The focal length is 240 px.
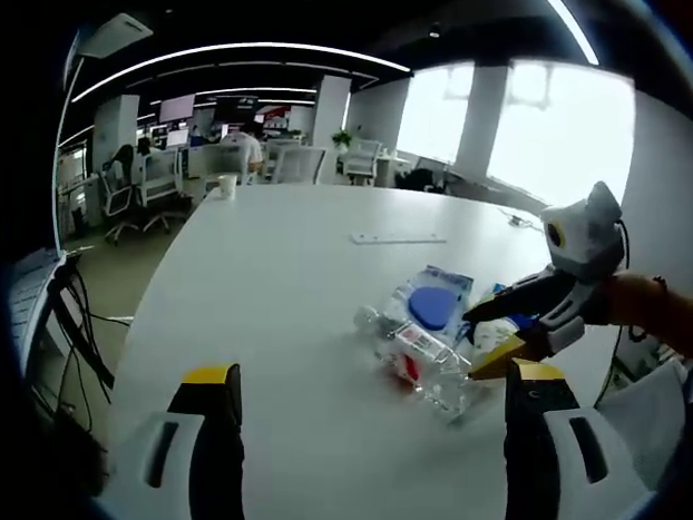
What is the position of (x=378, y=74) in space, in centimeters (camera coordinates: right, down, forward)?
(62.0, -430.8, 418.2)

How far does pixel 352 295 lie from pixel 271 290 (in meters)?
0.13

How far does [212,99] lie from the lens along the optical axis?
4096 millimetres

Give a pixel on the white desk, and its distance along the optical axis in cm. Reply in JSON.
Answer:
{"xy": [276, 271], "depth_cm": 41.4}

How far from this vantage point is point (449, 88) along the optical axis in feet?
9.21

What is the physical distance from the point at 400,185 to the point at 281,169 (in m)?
1.71

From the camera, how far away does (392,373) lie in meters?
0.26

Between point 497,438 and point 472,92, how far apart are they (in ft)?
12.42

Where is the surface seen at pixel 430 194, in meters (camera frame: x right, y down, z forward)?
(0.463, -0.369, 1.223)

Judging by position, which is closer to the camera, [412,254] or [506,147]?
[412,254]

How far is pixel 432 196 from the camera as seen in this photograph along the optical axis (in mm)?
1187

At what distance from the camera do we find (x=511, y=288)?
21.0 centimetres

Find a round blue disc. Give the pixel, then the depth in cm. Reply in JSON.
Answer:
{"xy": [436, 307], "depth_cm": 35.3}

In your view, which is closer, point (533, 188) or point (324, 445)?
point (324, 445)

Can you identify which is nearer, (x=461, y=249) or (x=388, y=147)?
(x=461, y=249)

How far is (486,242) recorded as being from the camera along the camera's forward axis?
0.70 meters

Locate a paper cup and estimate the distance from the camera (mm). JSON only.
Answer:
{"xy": [228, 188], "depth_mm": 732}

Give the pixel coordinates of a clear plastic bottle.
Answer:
(417,360)

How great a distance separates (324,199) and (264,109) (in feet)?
18.86

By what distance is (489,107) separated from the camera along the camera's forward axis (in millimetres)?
2195

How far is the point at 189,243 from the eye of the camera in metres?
0.46
